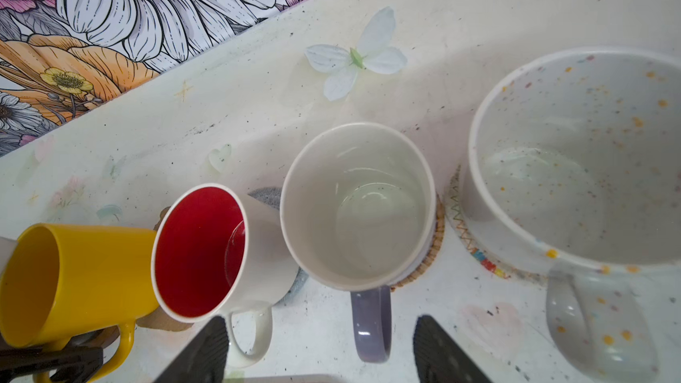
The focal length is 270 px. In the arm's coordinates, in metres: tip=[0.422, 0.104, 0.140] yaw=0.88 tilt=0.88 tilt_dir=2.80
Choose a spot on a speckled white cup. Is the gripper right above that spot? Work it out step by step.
Speckled white cup: at (592, 173)
Going straight down, the gripper lands at: (360, 312)
Error right in the image ~ 0.136 m
Error up in the image ~ 0.075 m
Image right, in the arm's axes = (cos(yaw), sin(yaw)) = (cos(0.88), sin(0.88)) = (0.637, 0.771)
Image up, in the arm's axes = (-sin(yaw), cos(yaw)) = (-0.771, 0.637)
Move = error right * image right + error up * image up = 0.136 * (0.637, 0.771) + 0.075 * (-0.771, 0.637) = (0.029, 0.153) m
New position = tip + move = (0.422, 0.104) + (0.029, 0.153) = (0.451, 0.257) m
Distance to move = sqrt(0.029**2 + 0.153**2) = 0.156 m
Lined up (within 0.02 m)? 0.156 >= 0.02, so no
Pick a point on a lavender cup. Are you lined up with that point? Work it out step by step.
Lavender cup: at (358, 205)
Going straight down, the gripper lands at: (360, 312)
Error right in the image ~ -0.015 m
Error up in the image ~ 0.069 m
Image right, in the arm's axes = (cos(yaw), sin(yaw)) = (cos(0.88), sin(0.88)) = (0.637, 0.771)
Image up, in the arm's axes = (-sin(yaw), cos(yaw)) = (-0.771, 0.637)
Move = error right * image right + error up * image up = -0.015 * (0.637, 0.771) + 0.069 * (-0.771, 0.637) = (-0.063, 0.032) m
New position = tip + move = (0.422, 0.104) + (-0.063, 0.032) = (0.359, 0.136) m
Distance to move = sqrt((-0.063)**2 + 0.032**2) = 0.071 m
Lined up (within 0.02 m)? 0.071 >= 0.02, so no
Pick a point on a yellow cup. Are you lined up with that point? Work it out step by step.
Yellow cup: at (76, 281)
Going straight down, the gripper lands at: (360, 312)
Error right in the image ~ -0.191 m
Error up in the image ~ 0.012 m
Image right, in the arm's axes = (cos(yaw), sin(yaw)) = (cos(0.88), sin(0.88)) = (0.637, 0.771)
Image up, in the arm's axes = (-sin(yaw), cos(yaw)) = (-0.771, 0.637)
Move = error right * image right + error up * image up = -0.191 * (0.637, 0.771) + 0.012 * (-0.771, 0.637) = (-0.131, -0.140) m
New position = tip + move = (0.422, 0.104) + (-0.131, -0.140) = (0.291, -0.036) m
Distance to move = sqrt((-0.131)**2 + (-0.140)**2) = 0.192 m
Lined up (within 0.02 m)? 0.192 >= 0.02, so no
